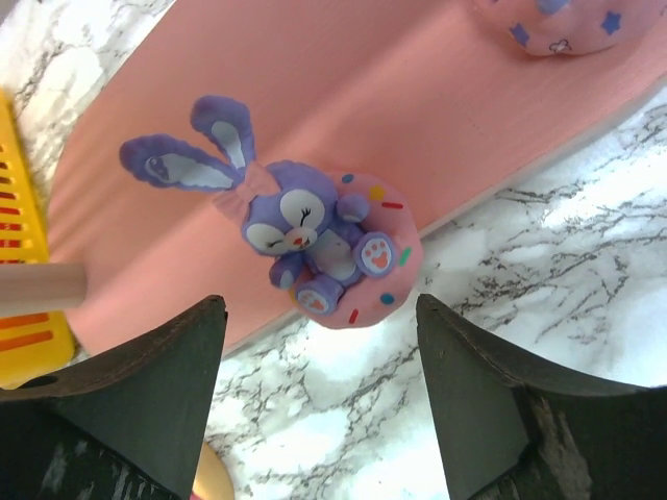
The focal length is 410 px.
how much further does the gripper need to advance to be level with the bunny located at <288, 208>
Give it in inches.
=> Approximately 0.6in.
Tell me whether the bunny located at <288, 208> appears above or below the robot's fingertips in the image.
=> Above.
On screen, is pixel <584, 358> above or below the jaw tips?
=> Below.
